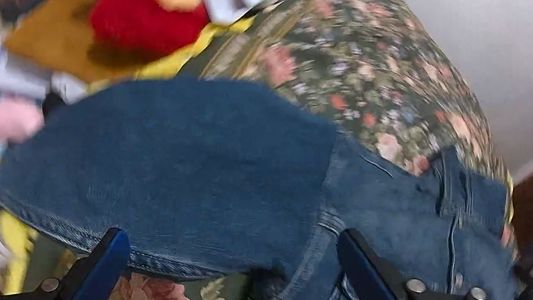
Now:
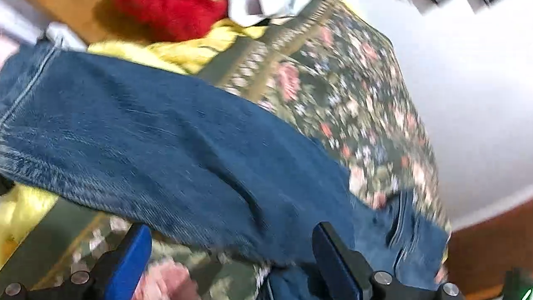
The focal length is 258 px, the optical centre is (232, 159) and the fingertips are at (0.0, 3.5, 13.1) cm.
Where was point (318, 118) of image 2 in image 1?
[325, 92]
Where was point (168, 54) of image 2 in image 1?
[151, 72]
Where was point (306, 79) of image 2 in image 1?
[301, 56]
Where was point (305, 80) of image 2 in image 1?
[301, 57]
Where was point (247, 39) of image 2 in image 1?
[228, 34]
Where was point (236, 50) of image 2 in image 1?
[212, 49]
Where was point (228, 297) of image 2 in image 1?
[223, 297]
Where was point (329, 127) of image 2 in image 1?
[342, 99]
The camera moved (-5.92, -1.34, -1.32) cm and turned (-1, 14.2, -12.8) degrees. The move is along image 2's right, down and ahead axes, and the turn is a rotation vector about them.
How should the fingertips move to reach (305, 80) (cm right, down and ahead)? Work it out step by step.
Same point in image 1: (301, 57)
Lens distortion: small
Corrected for the turn = (301, 57) rotated by (1, -14.2, 12.8) degrees = (257, 67)
Disparity in x = 257 - 305 = -48 px
Pixels from centre = 257 - 232 = 25 px
Depth = (focal length · move right - pixels from centre · move ahead) / disparity = (258 · (-5.92) - 25 · (-1.32)) / (-48) = (-1527.36 - (-33)) / (-48) = -1494.36 / (-48) = 31.1 cm
Right of the camera ≈ 9.5 cm
Down from the camera ≈ -10.2 cm
From the fingertips = (right, down, depth) - fingertips = (9.5, -10.2, 31.1) - (0.0, 3.5, 13.1) = (9.5, -13.7, 18.0) cm
Between the fingers? no
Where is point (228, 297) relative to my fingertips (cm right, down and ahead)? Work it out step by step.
Same point in image 1: (223, 297)
Lens distortion: noticeable, but triangulation still works here
Corrected for the turn = (223, 297) rotated by (1, -14.2, 12.8) degrees = (126, 286)
Disparity in x = 126 - 228 = -102 px
Pixels from centre = 126 - 232 = -106 px
Depth = (focal length · move right - pixels from centre · move ahead) / disparity = (258 · (-5.92) - (-106) · (-1.32)) / (-102) = (-1527.36 - 139.92) / (-102) = -1667.28 / (-102) = 16.3 cm
Right of the camera ≈ -0.3 cm
Down from the camera ≈ 9.7 cm
From the fingertips = (right, down, depth) - fingertips = (-0.3, 9.7, 16.3) - (0.0, 3.5, 13.1) = (-0.3, 6.2, 3.2) cm
Between the fingers? no
